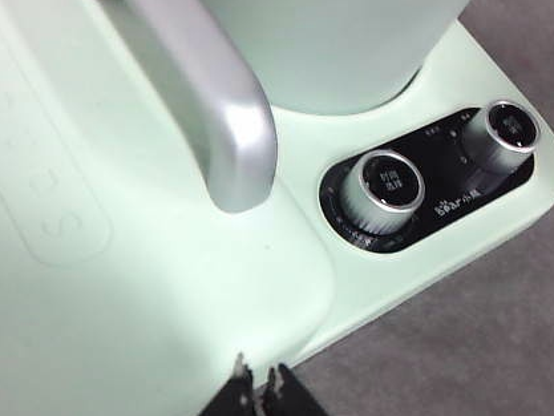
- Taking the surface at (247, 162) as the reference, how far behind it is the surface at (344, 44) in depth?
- 0.061 m
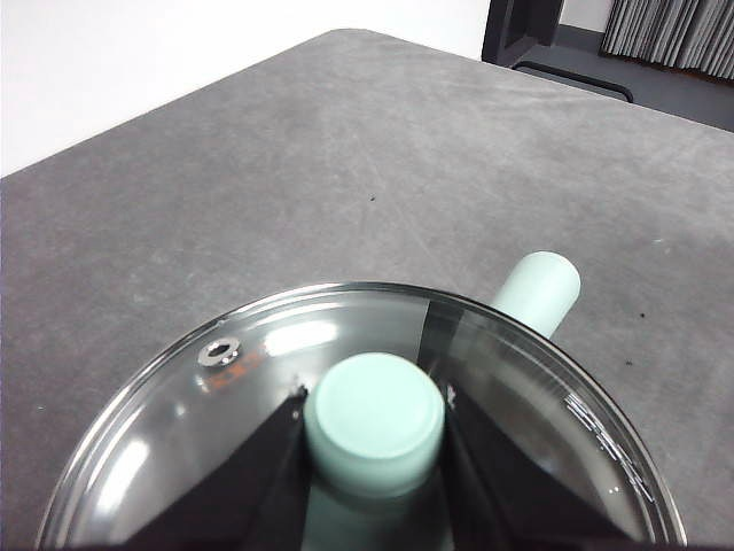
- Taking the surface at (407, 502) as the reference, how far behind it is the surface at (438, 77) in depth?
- 0.585 m
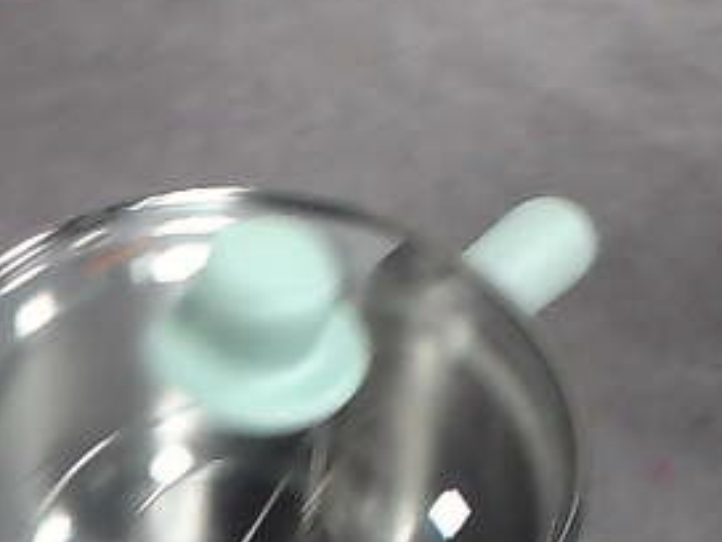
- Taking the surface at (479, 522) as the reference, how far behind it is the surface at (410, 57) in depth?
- 0.389 m
